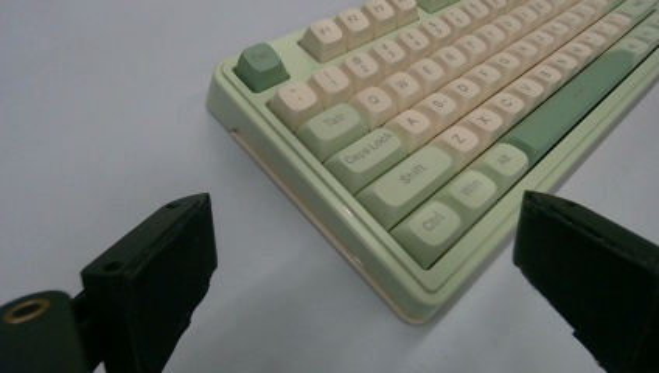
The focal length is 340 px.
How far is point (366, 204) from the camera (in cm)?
12.6
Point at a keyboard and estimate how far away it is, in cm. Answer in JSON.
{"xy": [426, 106], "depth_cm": 15.2}
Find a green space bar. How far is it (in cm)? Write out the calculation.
Position in the image: (552, 120)
Edge pixels: (560, 90), (581, 115)
Size in the image = sqrt((581 - 560)^2 + (115 - 90)^2) = 33 px
Real size: about 1.6 cm
Depth = focal length * real size / size in the image = 340 * 1.6 / 33 = 16.5 cm
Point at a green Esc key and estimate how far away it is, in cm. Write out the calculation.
Position in the image: (260, 69)
Edge pixels: (240, 77), (279, 57)
Size in the image = sqrt((279 - 240)^2 + (77 - 57)^2) = 44 px
Real size: about 2.0 cm
Depth = focal length * real size / size in the image = 340 * 2.0 / 44 = 15.5 cm
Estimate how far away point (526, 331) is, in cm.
12.8
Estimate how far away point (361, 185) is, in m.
0.129
